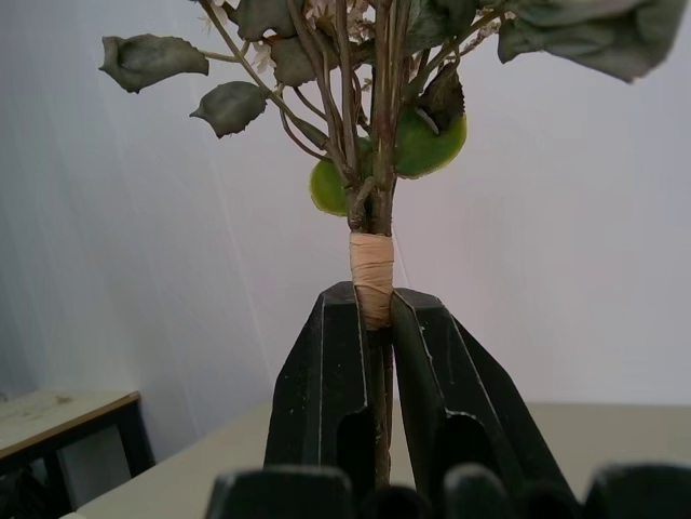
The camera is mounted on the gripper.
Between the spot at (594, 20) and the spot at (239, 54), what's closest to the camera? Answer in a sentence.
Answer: The spot at (594, 20) is closest.
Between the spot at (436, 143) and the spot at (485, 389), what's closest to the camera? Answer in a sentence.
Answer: The spot at (485, 389) is closest.
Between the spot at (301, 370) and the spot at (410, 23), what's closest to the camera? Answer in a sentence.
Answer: The spot at (301, 370) is closest.
